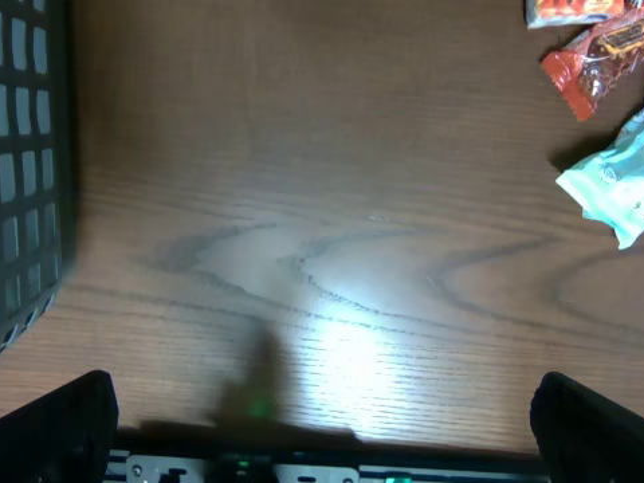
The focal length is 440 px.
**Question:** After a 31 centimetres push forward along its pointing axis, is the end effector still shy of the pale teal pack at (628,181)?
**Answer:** No.

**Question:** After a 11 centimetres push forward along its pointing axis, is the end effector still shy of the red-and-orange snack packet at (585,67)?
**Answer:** Yes.

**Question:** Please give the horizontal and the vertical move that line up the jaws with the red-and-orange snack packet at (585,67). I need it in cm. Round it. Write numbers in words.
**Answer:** Eighteen centimetres to the right, five centimetres up.

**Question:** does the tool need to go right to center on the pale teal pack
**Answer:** Yes.

